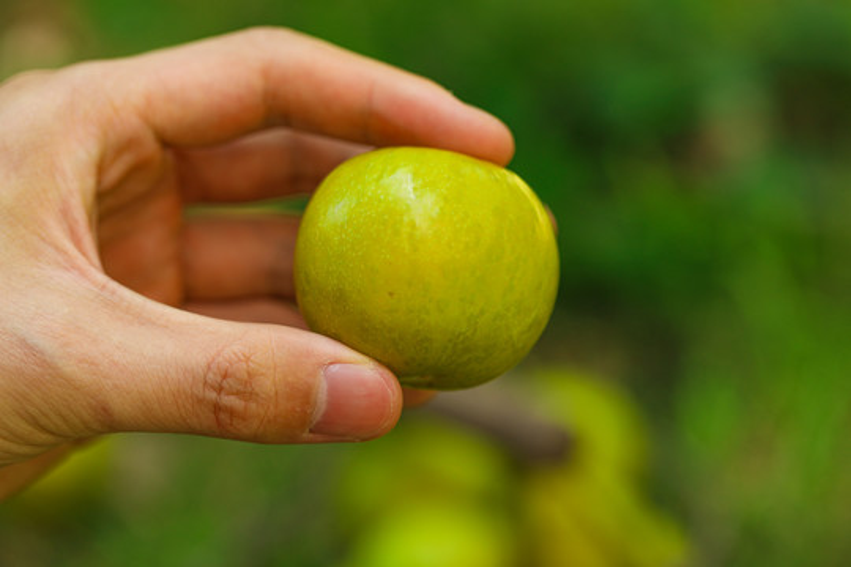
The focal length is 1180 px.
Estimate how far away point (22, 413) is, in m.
0.21
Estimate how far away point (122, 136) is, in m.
0.25
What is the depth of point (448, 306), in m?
0.21
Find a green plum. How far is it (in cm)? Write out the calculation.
Pixel: (427, 265)
Opposite edges: (304, 221), (550, 309)
Size in the image = √((550 − 304)² + (309 − 221)²) = 261 px
Real size ≈ 4.8 cm
Distance from the camera = focal length × real size / size in the image = 1180 × 4.8 / 261 = 21.7 cm
